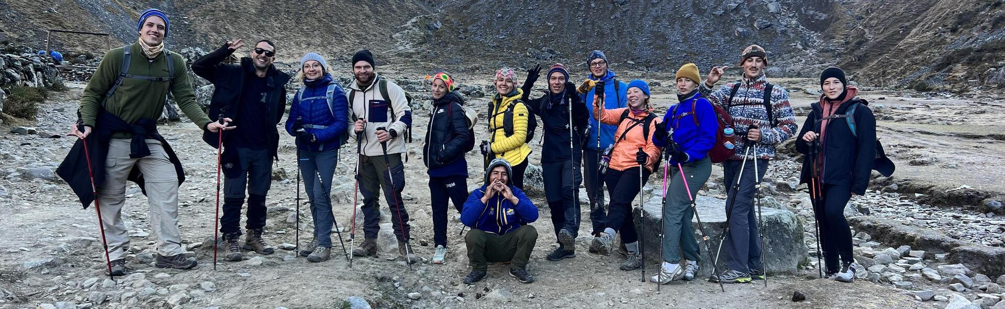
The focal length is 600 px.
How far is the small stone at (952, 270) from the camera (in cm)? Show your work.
Endpoints: (938, 270), (968, 268)
Actual span ~ 32.0 cm
Span in the image = sqrt((968 - 938)**2 + (270 - 268)**2) = 30 px
Depth = focal length * actual span / span in the image = 600 * 32.0 / 30 = 640.0 cm
